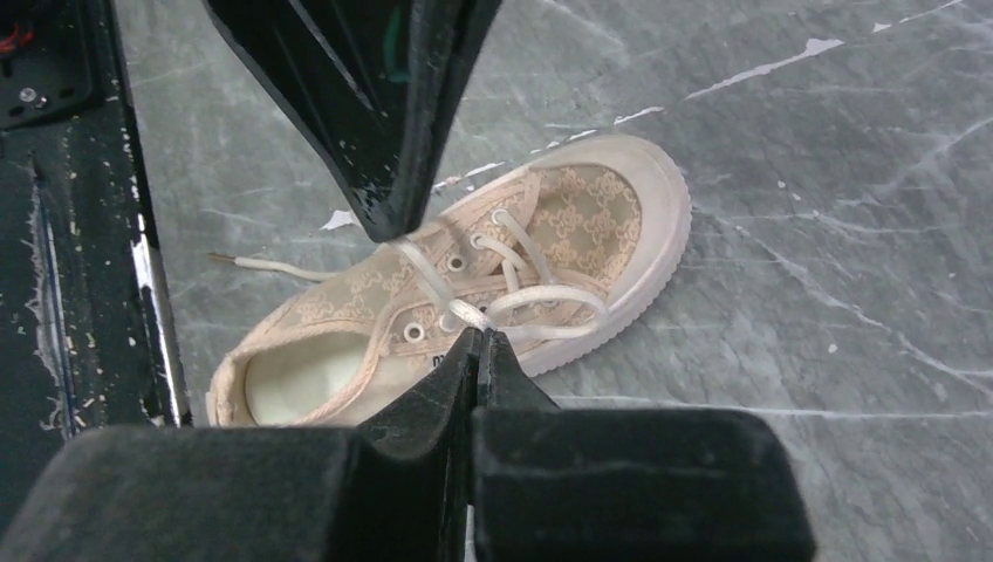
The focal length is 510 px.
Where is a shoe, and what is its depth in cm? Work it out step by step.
Position in the image: (542, 262)
Edge pixels: (219, 367), (690, 214)
Span in pixels = √((690 - 219)² + (367 - 214)²) = 495 px
True span ≈ 21.9 cm
Distance = focal length · true span / span in pixels = 510 · 21.9 / 495 = 22.6 cm
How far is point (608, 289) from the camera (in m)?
0.236
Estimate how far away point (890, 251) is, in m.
0.273
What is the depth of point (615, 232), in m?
0.242
